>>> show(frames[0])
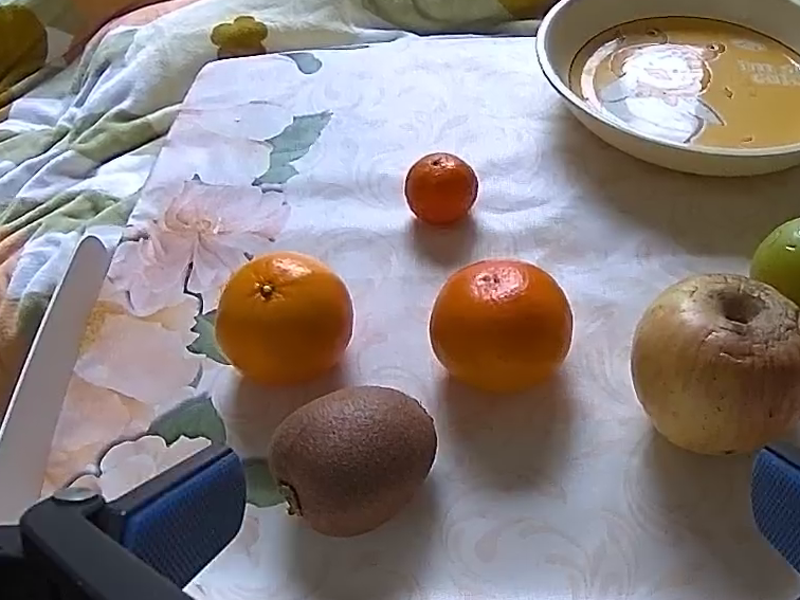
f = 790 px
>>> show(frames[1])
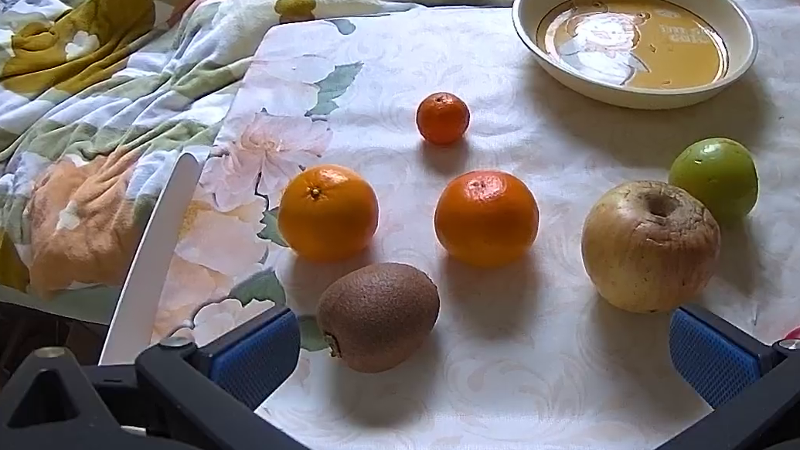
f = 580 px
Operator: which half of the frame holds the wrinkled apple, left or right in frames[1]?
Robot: right
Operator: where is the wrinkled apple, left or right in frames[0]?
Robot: right
